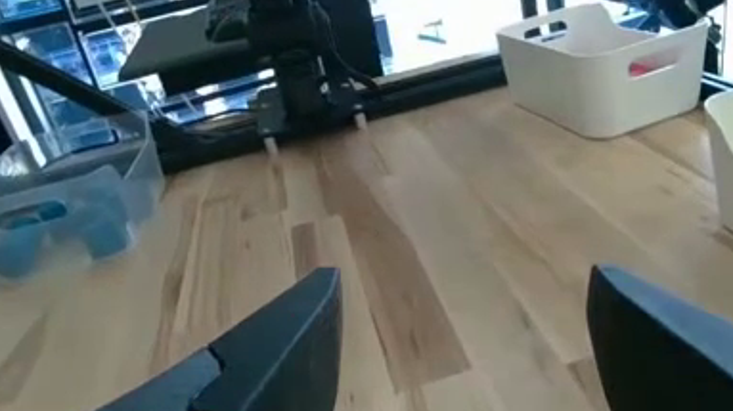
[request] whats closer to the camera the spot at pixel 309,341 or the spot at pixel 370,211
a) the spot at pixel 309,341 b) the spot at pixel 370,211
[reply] a
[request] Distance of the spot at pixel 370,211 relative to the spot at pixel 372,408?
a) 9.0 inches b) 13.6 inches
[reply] a
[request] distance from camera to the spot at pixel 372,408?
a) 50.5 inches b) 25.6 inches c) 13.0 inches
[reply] c
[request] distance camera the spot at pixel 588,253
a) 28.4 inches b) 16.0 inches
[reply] b
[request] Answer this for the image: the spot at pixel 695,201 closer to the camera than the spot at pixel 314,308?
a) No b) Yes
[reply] a
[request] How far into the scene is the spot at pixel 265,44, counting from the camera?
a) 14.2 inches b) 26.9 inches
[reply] b
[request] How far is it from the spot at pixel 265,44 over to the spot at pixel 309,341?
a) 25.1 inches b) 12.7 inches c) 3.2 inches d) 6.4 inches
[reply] a
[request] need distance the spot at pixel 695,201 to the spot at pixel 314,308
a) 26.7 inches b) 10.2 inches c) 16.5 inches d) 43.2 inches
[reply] c
